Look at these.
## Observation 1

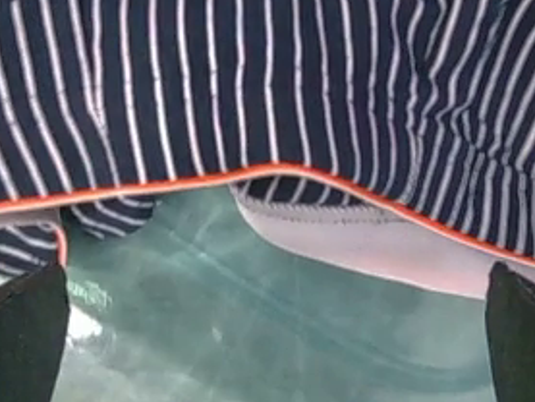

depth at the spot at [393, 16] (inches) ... 7
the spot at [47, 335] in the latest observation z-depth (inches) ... 6
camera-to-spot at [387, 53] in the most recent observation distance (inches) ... 7
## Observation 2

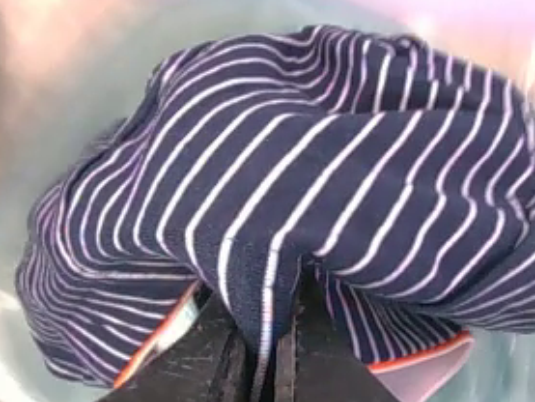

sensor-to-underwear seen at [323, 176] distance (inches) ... 5
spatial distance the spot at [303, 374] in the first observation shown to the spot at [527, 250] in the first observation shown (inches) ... 4
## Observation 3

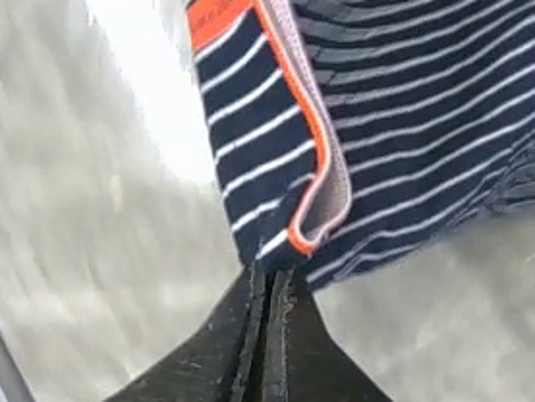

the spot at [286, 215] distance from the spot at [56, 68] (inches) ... 8
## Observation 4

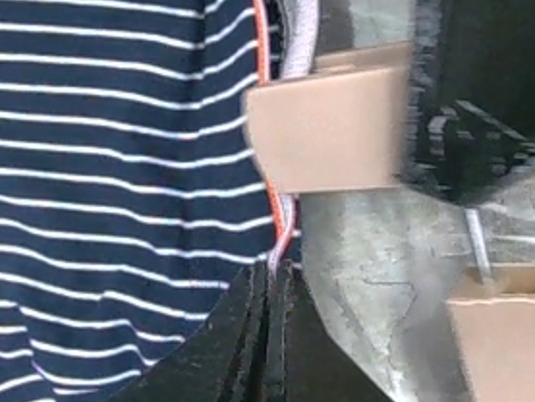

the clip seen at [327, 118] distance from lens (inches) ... 5
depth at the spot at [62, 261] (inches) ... 7
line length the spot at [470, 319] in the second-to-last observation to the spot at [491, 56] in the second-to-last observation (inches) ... 4
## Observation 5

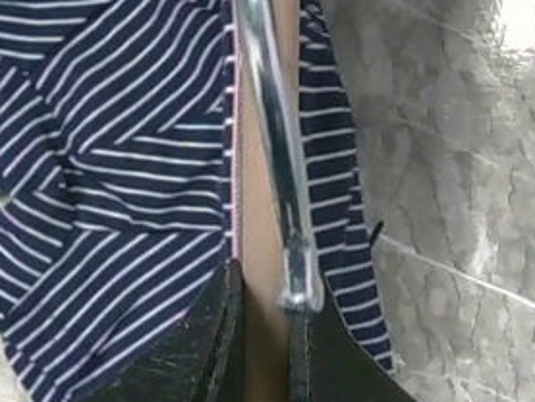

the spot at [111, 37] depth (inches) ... 11
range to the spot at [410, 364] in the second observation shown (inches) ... 6
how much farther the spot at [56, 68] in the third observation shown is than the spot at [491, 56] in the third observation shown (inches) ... 3
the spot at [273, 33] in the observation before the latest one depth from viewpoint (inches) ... 6
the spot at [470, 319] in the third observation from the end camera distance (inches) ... 11
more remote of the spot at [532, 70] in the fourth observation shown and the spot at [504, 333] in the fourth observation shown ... spot at [504, 333] in the fourth observation shown
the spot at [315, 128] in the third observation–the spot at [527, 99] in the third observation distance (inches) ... 5
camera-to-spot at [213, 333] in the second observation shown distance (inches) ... 4
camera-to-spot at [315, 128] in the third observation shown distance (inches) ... 6
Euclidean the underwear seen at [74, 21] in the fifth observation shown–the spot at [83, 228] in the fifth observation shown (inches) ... 3
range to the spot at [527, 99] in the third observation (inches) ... 9
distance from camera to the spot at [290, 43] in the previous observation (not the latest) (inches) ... 6
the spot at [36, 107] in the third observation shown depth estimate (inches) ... 12
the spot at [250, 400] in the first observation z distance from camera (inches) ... 10
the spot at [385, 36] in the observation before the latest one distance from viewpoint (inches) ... 7
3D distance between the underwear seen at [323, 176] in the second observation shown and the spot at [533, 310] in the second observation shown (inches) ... 2
